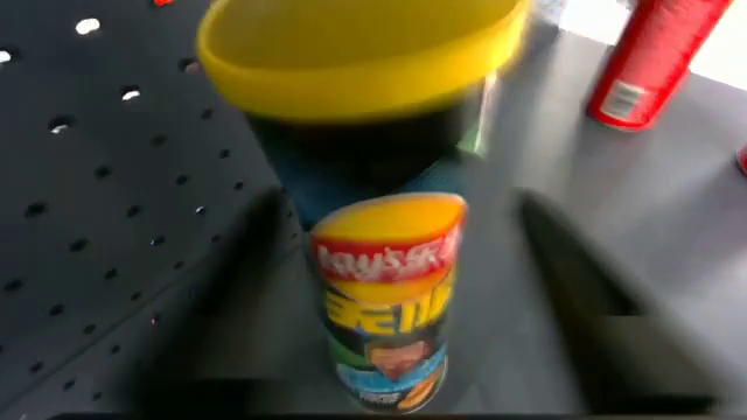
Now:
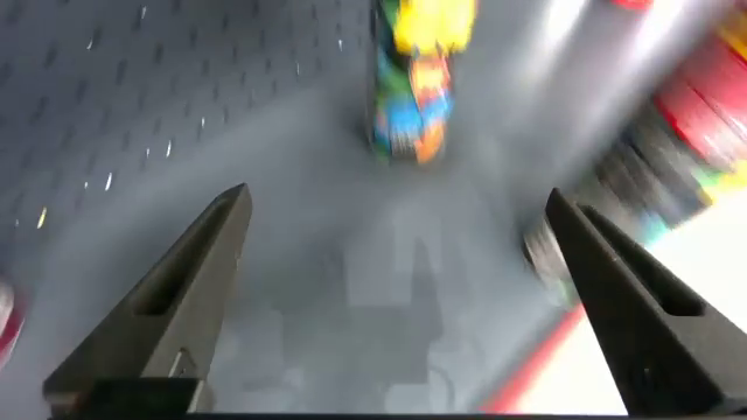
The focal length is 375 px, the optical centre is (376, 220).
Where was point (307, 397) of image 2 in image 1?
out of view
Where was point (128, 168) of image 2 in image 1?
out of view
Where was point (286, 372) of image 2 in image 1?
out of view
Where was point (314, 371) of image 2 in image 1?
out of view
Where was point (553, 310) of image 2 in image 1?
out of view
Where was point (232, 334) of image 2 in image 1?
out of view
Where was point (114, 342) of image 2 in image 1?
on the gripper
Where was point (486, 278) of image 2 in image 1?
out of view
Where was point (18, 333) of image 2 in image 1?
out of view
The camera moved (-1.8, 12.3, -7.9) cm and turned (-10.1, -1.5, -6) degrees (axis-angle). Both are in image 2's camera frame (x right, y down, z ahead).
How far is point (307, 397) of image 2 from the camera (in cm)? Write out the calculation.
Match in image 1: out of view, so can't triangulate
Depth ≈ 22.1 cm
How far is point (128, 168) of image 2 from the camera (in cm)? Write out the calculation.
Match in image 1: out of view, so can't triangulate
Depth ≈ 29.2 cm
